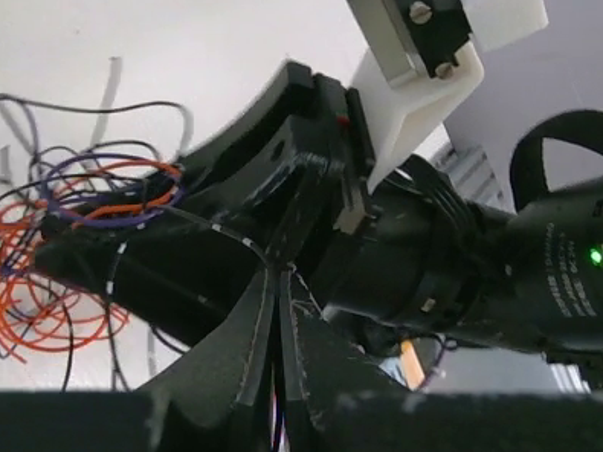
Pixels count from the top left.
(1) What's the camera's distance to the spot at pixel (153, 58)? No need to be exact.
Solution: 456 millimeters.
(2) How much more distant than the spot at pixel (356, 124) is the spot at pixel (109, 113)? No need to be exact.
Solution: 229 millimeters.
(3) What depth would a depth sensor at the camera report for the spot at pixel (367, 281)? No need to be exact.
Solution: 215 millimeters.
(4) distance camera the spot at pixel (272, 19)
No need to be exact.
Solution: 558 millimeters.
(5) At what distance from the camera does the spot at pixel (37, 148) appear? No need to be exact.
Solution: 380 millimeters.
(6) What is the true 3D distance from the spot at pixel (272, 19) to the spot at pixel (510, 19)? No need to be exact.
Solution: 429 millimeters.
